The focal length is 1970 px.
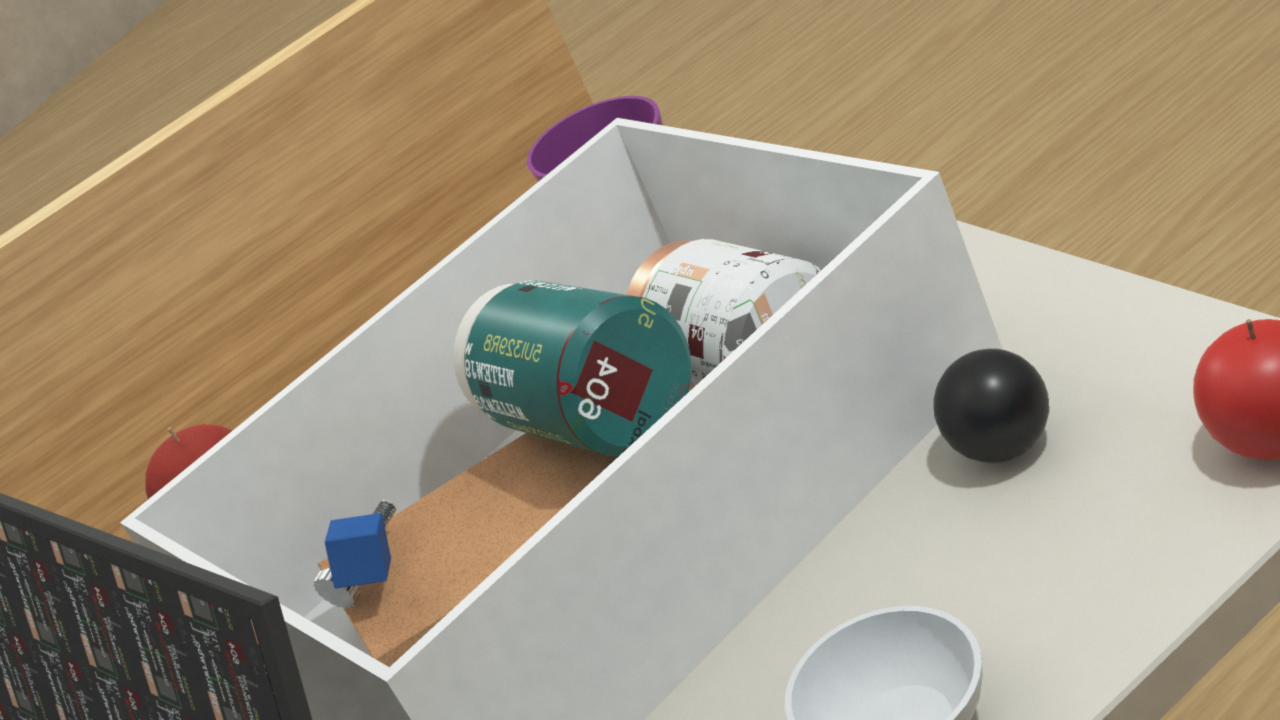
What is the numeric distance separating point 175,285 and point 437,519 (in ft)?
1.34

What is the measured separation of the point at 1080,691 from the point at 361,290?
75.1cm

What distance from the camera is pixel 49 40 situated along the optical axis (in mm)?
4341

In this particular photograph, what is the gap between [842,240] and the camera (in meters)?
1.08

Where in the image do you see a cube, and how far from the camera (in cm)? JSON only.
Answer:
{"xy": [358, 550], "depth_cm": 98.0}

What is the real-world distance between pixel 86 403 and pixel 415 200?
280 millimetres

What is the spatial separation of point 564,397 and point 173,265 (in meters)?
0.49

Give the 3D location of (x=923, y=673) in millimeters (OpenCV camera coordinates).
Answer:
(126, 140, 877)

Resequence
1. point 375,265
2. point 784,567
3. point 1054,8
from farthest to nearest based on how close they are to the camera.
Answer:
point 1054,8 → point 375,265 → point 784,567

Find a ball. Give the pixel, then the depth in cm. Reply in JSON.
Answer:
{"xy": [991, 405], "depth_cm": 94.8}

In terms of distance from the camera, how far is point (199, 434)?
3.917 ft

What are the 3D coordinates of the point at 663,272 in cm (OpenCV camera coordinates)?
(1.3, -4.8, 108.1)

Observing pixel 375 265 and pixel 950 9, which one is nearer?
pixel 375 265

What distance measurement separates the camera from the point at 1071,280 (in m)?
1.08

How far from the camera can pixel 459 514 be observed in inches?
41.17

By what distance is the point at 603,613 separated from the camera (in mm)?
905

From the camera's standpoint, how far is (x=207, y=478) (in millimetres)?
1049

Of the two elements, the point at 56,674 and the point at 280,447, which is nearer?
the point at 56,674

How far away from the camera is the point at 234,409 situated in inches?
55.90
